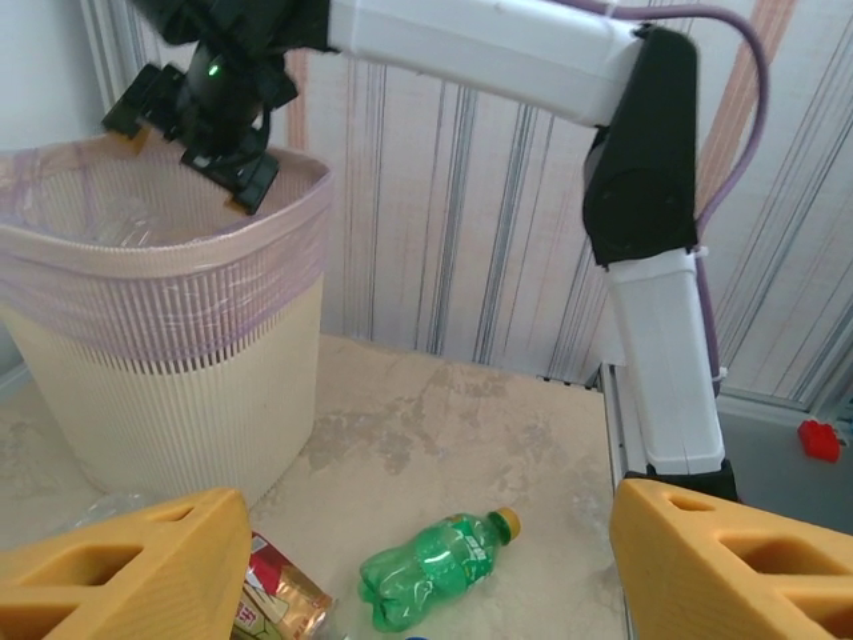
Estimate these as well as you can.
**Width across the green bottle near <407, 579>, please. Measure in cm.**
5.8

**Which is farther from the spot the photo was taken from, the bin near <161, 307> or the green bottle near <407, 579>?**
green bottle

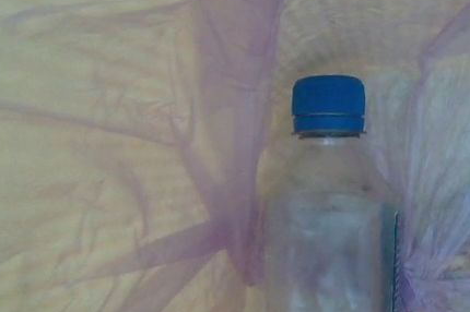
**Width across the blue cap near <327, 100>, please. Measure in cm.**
3.0

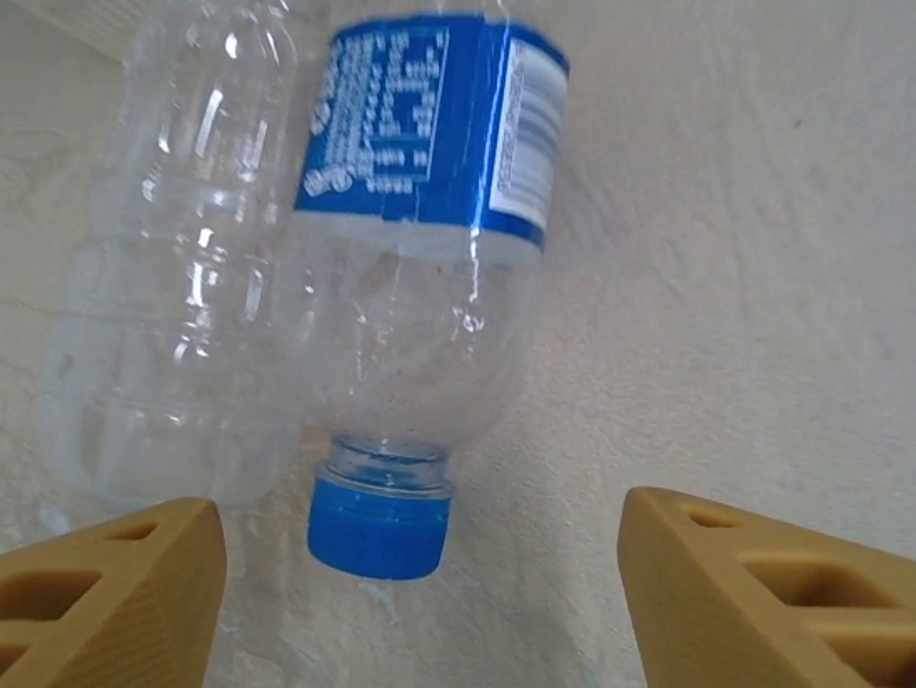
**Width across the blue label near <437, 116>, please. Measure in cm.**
5.1

